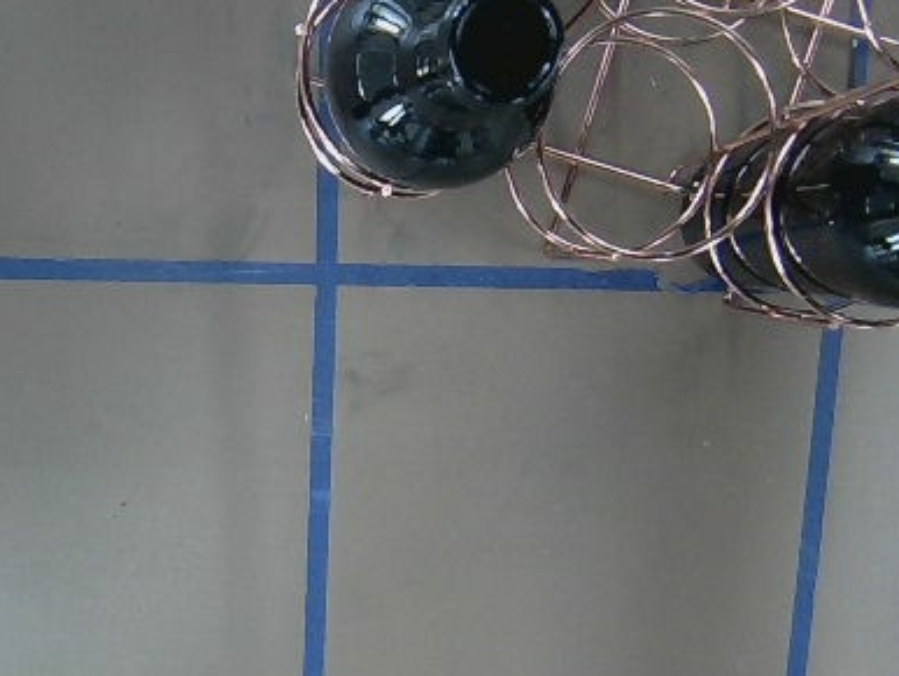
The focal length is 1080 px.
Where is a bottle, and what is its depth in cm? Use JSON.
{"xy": [441, 47], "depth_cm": 24.3}
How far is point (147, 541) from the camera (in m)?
0.515
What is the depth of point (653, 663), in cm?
53.0
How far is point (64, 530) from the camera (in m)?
0.514
